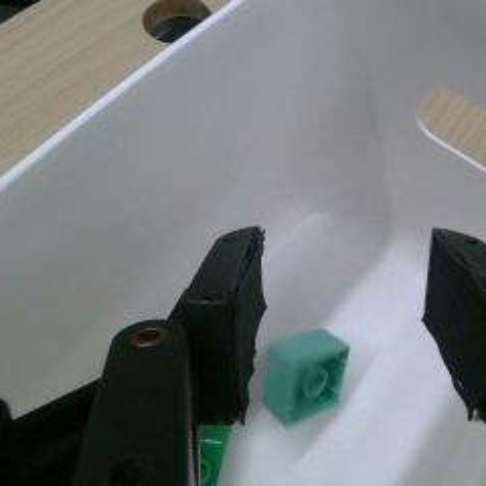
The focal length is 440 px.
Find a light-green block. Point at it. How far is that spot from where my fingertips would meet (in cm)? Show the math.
Where the fingertips would meet: at (347, 272), depth ≈ 11.4 cm
Light-green block: at (306, 375), depth ≈ 18.4 cm
Ahead = object depth − fingertip depth = 18.4 − 11.4 = 7.0 cm
Right of the fingertips ≈ -1.1 cm
Down from the fingertips ≈ 4.8 cm
Straight-line distance = √(ahead² + right² + down²) = √(7.0² + (-1.1)² + 4.8²) = 8.6 cm
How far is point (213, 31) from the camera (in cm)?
11.7
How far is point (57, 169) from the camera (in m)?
0.101
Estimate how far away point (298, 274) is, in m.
0.238
